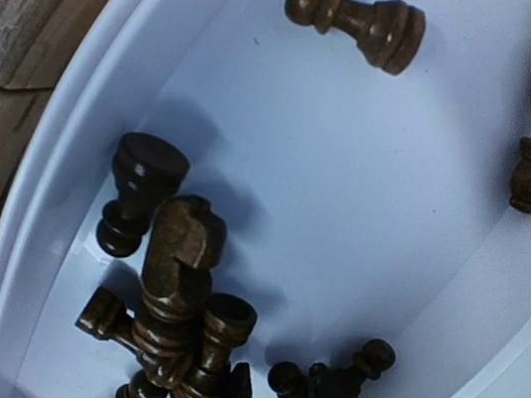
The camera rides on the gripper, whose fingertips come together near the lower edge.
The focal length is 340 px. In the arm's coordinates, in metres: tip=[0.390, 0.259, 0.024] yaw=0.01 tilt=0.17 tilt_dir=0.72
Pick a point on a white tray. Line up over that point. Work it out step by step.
White tray: pixel (356, 179)
Where the gripper would land: (280, 380)
Offset right in the image ≈ 0.021 m
Offset up in the image ≈ 0.059 m
Image right, in the arm's axes = (cos(yaw), sin(yaw)) = (cos(0.01), sin(0.01)) = (1.000, 0.010)
Image up, in the arm's axes = (-sin(yaw), cos(yaw)) = (-0.010, 1.000)
Move = offset right × image right + offset up × image up = 0.021 × (1.000, 0.010) + 0.059 × (-0.010, 1.000) = (0.020, 0.059) m
Target = tip + move = (0.390, 0.259) + (0.020, 0.059) = (0.410, 0.318) m
Length of the move = √(0.020² + 0.059²) = 0.062 m
Lined up already (within 0.02 m)? 0.062 ≥ 0.02, so no
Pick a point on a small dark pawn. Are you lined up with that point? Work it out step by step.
Small dark pawn: pixel (150, 168)
Where the gripper would land: (280, 380)
Offset right in the image ≈ -0.024 m
Offset up in the image ≈ 0.067 m
Image right, in the arm's axes = (cos(yaw), sin(yaw)) = (cos(0.01), sin(0.01)) = (1.000, 0.010)
Image up, in the arm's axes = (-sin(yaw), cos(yaw)) = (-0.010, 1.000)
Move = offset right × image right + offset up × image up = -0.024 × (1.000, 0.010) + 0.067 × (-0.010, 1.000) = (-0.025, 0.067) m
Target = tip + move = (0.390, 0.259) + (-0.025, 0.067) = (0.365, 0.326) m
Length of the move = √((-0.025)² + 0.067²) = 0.072 m
Lined up (within 0.02 m)? 0.072 ≥ 0.02, so no
